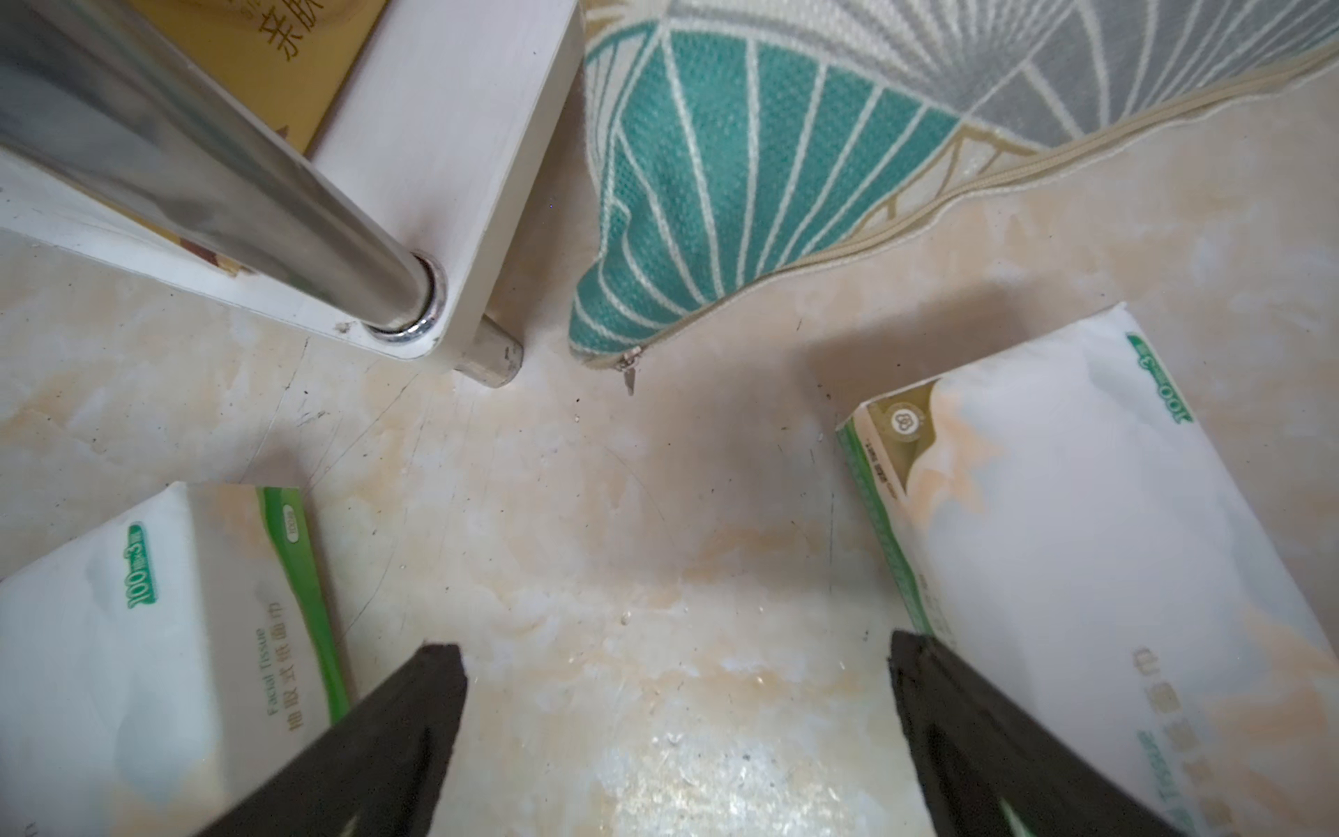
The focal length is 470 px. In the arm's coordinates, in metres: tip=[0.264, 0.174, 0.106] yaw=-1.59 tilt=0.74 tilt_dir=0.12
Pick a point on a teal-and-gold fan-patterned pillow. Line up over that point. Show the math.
Teal-and-gold fan-patterned pillow: pixel (723, 183)
Going straight down, the gripper lands at: (706, 616)
Error right in the picture ~ 0.011 m
Error up in the picture ~ 0.093 m
Picture right, in the arm's axes = (cos(yaw), sin(yaw)) = (cos(-1.59), sin(-1.59)) = (-0.019, -1.000)
Picture up, in the arm's axes = (-sin(yaw), cos(yaw)) = (1.000, -0.019)
Move = error right * picture right + error up * picture up = 0.011 * (-0.019, -1.000) + 0.093 * (1.000, -0.019) = (0.093, -0.013) m
Target = tip + move = (0.264, 0.174) + (0.093, -0.013) = (0.357, 0.161) m
Distance to move = sqrt(0.093**2 + (-0.013)**2) = 0.094 m
Lined up already (within 0.02 m)? 0.094 >= 0.02, so no
